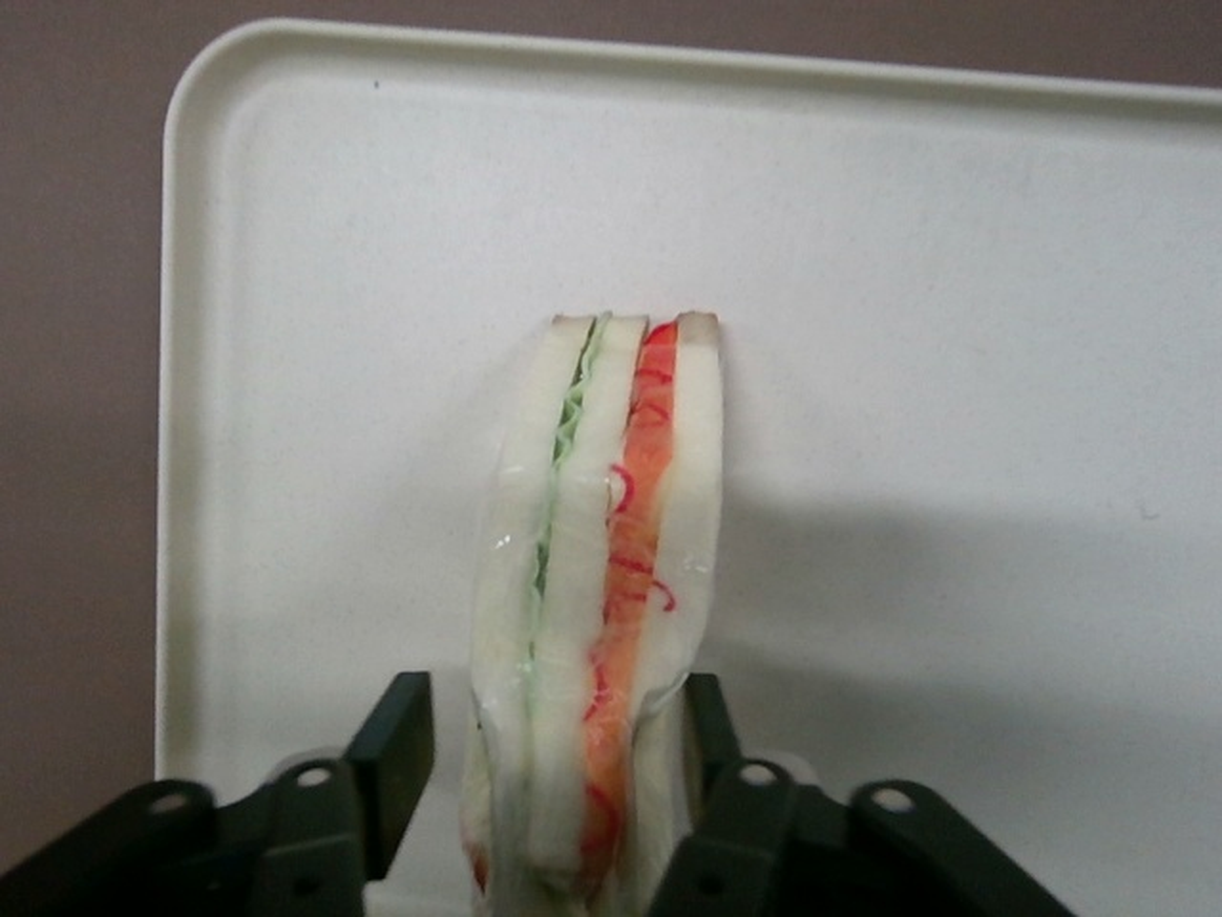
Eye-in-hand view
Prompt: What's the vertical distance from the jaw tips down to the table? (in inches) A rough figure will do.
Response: I'd estimate 2 inches.

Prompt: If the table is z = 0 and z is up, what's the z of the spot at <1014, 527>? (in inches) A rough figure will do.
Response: It's 0 inches up.

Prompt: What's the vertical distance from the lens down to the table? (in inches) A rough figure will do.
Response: The camera is at 8 inches.

